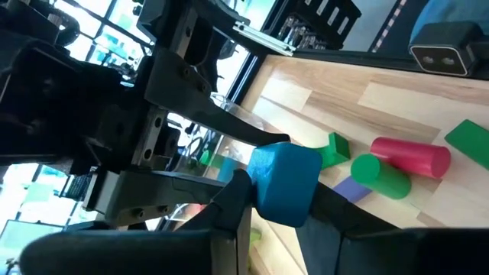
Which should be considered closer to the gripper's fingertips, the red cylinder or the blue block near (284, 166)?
the blue block

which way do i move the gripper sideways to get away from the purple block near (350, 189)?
left

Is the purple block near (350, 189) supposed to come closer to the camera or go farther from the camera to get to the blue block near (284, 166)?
closer

